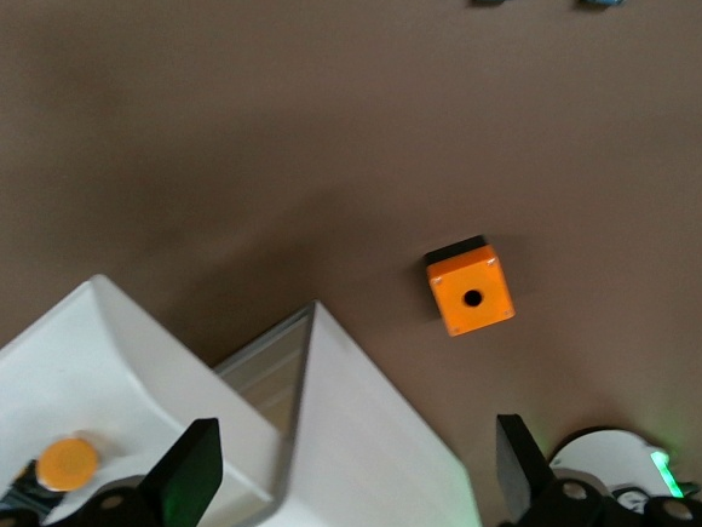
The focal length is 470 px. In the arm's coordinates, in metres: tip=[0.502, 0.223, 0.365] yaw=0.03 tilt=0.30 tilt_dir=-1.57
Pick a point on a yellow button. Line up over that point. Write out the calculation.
Yellow button: at (68, 463)
Spot straight below the gripper: (378, 168)
Gap right in the picture: about -0.229 m
Gap up in the picture: about -0.160 m
Picture right, in the arm's axes = (cos(yaw), sin(yaw)) = (cos(0.03), sin(0.03)) = (1.000, 0.030)
Picture up, in the arm's axes = (-sin(yaw), cos(yaw)) = (-0.030, 1.000)
Move = gap right * picture right + gap up * picture up = -0.229 * (1.000, 0.030) + (-0.160) * (-0.030, 1.000) = (-0.224, -0.167) m
Goal = tip + move = (0.502, 0.223) + (-0.224, -0.167) = (0.278, 0.056) m
Length of the move = sqrt((-0.224)^2 + (-0.167)^2) = 0.279 m
Lined up to begin with (within 0.02 m)? 0.279 >= 0.02, so no
